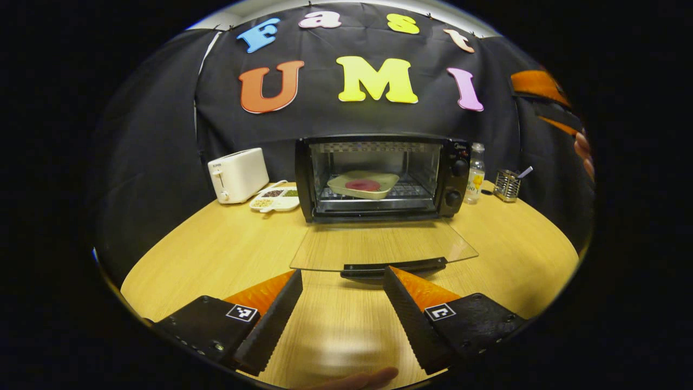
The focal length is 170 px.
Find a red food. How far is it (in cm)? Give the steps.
Pixel: (361, 184)
Edge pixels: (345, 185), (380, 185)
Span in the image = 380 - 345 = 35 px
True span ≈ 7.7 cm
Depth = focal length · true span / span in the image = 170 · 7.7 / 35 = 37.4 cm
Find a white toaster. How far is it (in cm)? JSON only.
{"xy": [236, 169], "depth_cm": 42.1}
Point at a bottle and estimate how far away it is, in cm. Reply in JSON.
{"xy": [477, 168], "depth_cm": 35.1}
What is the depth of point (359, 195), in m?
0.346
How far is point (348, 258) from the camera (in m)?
0.256
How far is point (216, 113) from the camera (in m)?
0.556
